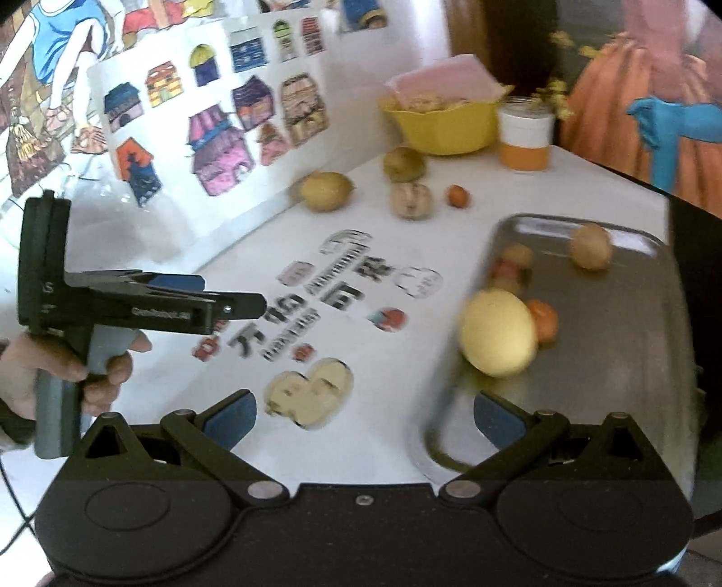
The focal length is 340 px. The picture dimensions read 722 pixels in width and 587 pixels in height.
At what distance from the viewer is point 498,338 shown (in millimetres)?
204

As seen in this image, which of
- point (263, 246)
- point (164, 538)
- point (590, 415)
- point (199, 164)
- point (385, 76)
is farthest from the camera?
point (385, 76)

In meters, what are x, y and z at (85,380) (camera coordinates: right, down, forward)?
(-0.200, 0.050, 0.175)

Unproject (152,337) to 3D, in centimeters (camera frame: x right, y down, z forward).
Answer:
(-24.6, 3.1, 33.4)

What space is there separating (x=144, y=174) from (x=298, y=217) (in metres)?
0.220

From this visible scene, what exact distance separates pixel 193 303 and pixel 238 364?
0.124m

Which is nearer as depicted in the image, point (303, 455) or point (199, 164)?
point (303, 455)

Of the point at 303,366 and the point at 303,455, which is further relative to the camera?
the point at 303,366

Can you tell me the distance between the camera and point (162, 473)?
0.171 ft

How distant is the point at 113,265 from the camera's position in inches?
12.34

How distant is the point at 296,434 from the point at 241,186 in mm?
314

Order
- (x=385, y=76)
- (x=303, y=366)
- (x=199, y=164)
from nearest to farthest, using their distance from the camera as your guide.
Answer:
(x=303, y=366) → (x=199, y=164) → (x=385, y=76)

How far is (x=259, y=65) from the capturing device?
325 millimetres

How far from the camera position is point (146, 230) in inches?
12.93

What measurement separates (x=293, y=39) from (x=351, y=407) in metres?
0.461

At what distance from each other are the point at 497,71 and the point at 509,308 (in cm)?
55.1

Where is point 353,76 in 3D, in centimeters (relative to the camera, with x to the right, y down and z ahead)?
(-2.0, -37.4, 44.5)

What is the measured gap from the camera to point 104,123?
0.231 metres

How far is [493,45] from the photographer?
445 millimetres

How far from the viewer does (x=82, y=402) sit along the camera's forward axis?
17.3cm

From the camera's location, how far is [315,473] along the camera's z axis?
20.8 cm

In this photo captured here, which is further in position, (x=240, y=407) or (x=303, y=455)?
(x=303, y=455)

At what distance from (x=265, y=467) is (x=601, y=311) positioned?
301 millimetres
